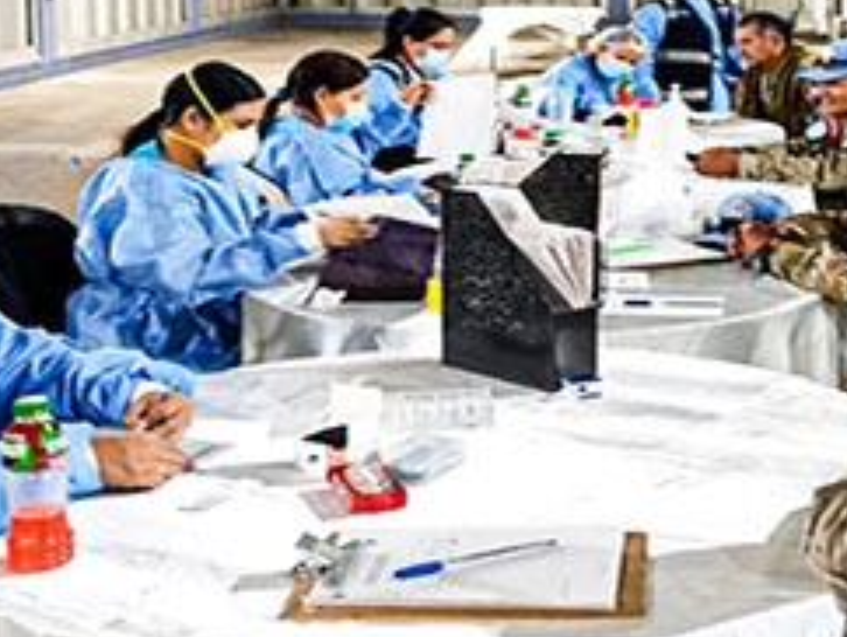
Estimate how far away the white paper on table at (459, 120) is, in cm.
547.7
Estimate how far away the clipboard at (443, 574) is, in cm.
179.8
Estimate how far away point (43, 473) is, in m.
1.975
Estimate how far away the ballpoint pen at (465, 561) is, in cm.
193.5
